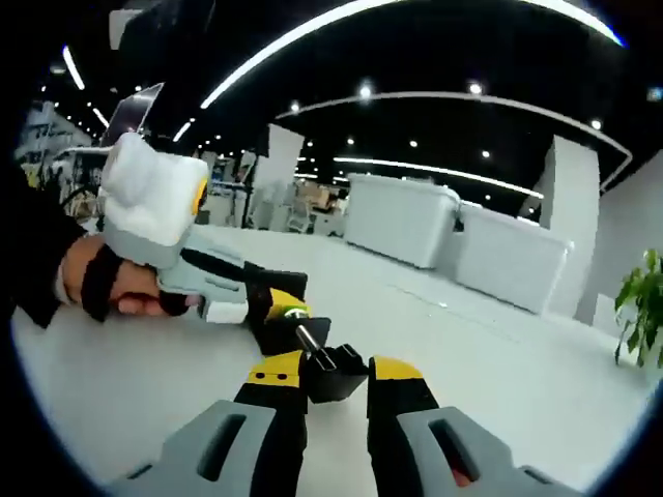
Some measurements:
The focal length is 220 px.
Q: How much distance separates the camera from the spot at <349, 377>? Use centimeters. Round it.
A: Roughly 10 centimeters.
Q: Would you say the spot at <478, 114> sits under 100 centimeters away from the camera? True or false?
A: False.
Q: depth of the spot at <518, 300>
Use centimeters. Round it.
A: Roughly 49 centimeters.
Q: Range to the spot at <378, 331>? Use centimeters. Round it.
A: Roughly 23 centimeters.
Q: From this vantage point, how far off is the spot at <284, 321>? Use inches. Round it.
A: Roughly 6 inches.
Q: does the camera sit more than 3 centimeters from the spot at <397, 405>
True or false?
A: True.
